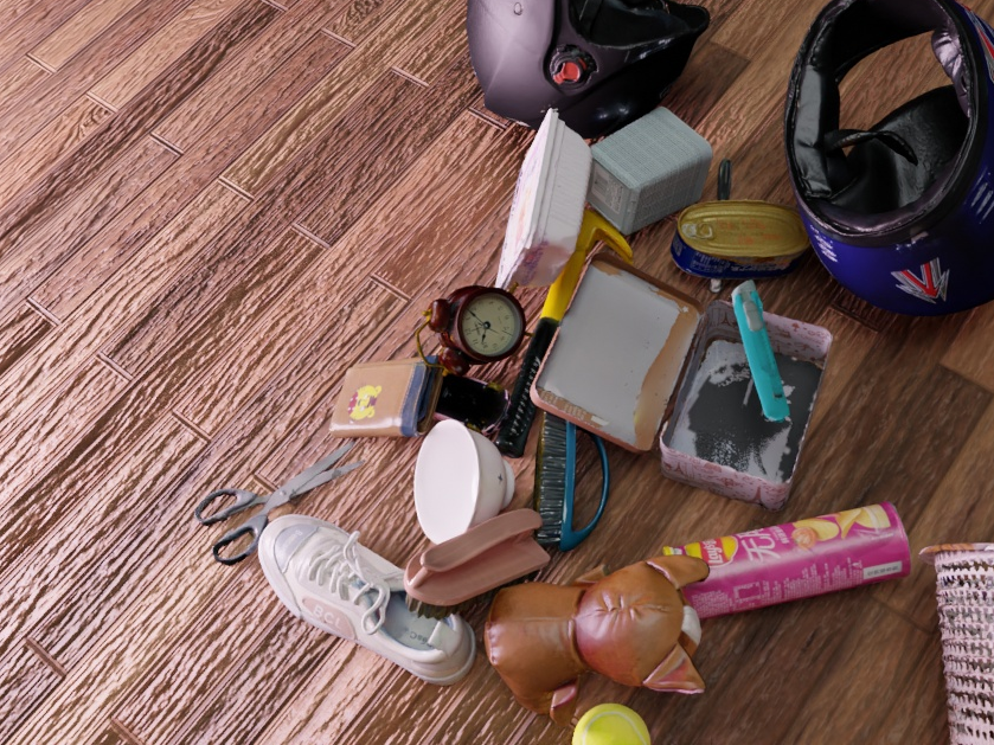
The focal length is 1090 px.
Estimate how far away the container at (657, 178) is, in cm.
118.6
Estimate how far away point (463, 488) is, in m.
1.01
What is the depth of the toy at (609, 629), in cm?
92.6
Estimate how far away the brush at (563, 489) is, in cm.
104.7
